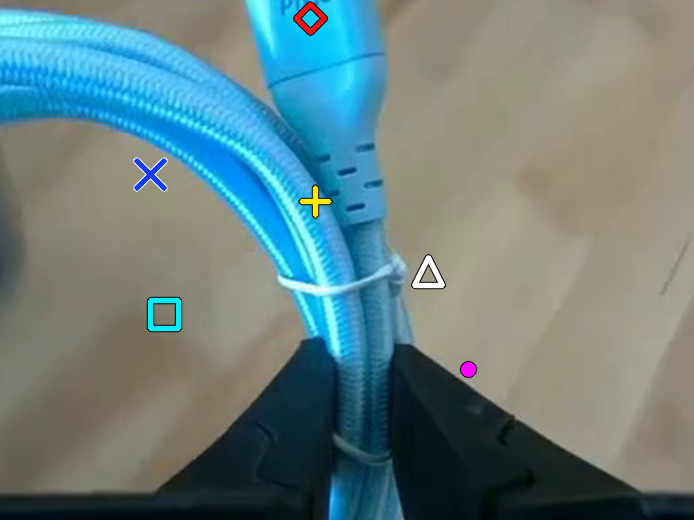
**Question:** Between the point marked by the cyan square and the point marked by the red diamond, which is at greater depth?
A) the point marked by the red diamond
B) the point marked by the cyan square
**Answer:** B

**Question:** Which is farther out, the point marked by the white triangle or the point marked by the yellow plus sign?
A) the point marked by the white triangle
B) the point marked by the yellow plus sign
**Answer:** A

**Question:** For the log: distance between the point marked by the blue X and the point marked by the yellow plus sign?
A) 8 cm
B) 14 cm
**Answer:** B

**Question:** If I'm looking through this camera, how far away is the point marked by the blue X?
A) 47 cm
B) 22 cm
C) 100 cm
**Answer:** B

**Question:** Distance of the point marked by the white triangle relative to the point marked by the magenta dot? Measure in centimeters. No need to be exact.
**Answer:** 4 cm

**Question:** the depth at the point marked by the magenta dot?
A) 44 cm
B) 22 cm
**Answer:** B

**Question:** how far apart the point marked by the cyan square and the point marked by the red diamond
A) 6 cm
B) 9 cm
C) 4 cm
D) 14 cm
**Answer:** D

